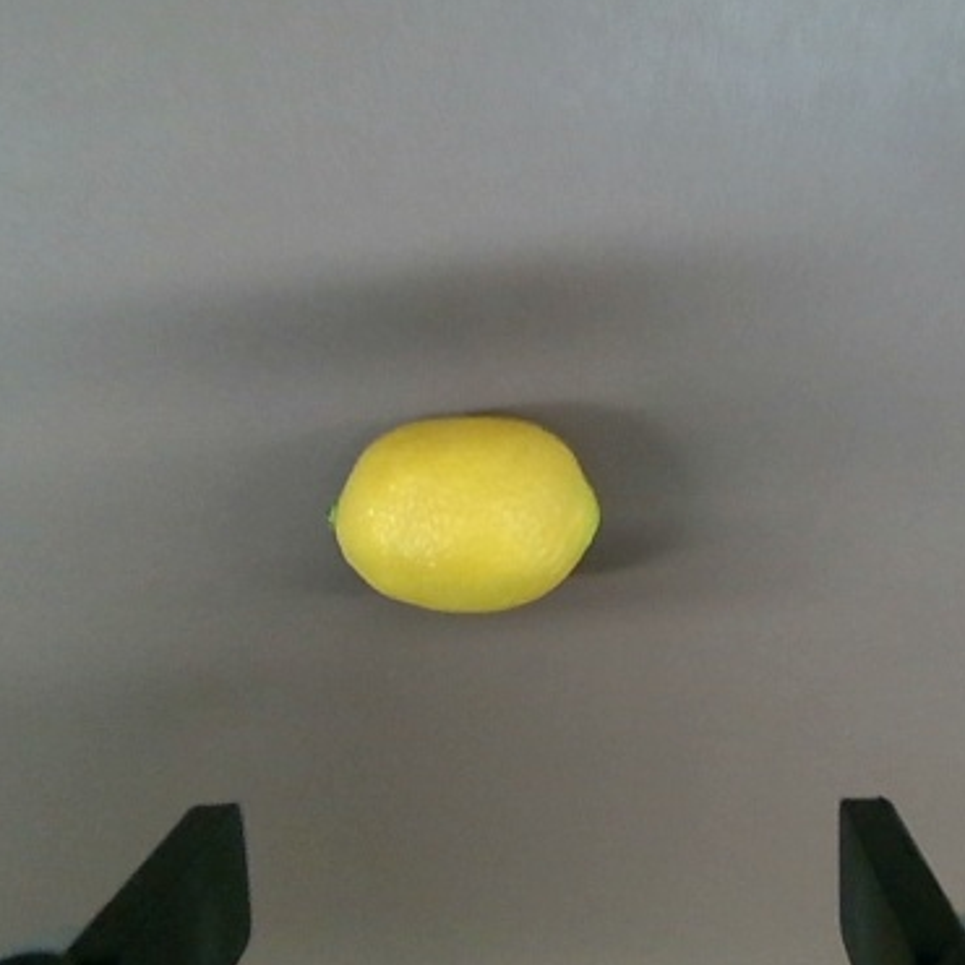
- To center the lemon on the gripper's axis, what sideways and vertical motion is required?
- Left 0.03 meters / up 0.02 meters
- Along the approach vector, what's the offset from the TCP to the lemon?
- 0.15 meters
